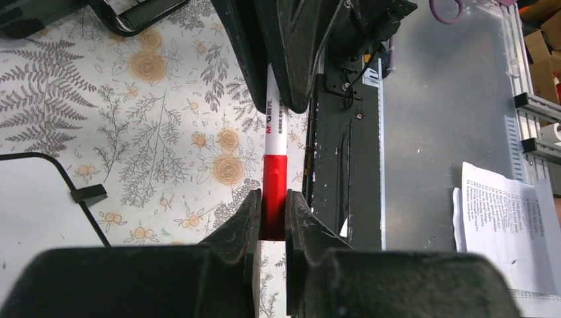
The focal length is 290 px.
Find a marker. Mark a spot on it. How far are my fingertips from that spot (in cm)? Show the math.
Where the fingertips would meet: at (277, 198), depth: about 14.9 cm
Marker: at (275, 159), depth: about 12.6 cm
Forward = object depth - fingertip depth = 12.6 - 14.9 = -2.3 cm
Right of the fingertips: about -0.1 cm
Down from the fingertips: about -2.0 cm
Distance = sqrt(forward^2 + right^2 + down^2) = sqrt((-2.3)^2 + (-0.1)^2 + (-2.0)^2) = 3.0 cm
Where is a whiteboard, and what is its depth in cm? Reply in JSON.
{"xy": [45, 223], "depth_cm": 24.8}
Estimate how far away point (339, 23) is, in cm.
47.6
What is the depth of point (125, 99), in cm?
35.3
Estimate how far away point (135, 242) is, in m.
0.32
